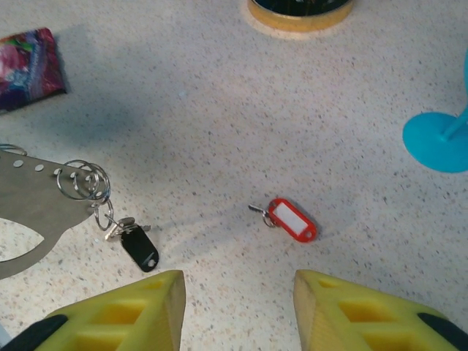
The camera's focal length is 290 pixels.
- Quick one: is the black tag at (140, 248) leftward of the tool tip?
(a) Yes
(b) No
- (a)
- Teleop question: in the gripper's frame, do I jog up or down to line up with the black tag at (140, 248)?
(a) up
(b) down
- (b)
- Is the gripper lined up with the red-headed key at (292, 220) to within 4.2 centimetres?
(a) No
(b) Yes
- (a)
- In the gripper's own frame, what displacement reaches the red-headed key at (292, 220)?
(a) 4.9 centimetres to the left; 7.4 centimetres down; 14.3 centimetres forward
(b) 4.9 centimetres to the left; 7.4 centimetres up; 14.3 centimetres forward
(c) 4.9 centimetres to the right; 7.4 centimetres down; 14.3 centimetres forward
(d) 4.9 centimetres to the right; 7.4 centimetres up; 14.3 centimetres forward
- (c)
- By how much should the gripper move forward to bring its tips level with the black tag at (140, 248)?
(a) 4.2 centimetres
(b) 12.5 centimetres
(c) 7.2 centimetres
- (b)
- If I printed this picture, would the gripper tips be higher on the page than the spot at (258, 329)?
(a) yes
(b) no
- (a)
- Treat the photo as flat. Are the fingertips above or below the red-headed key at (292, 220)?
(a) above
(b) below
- (b)
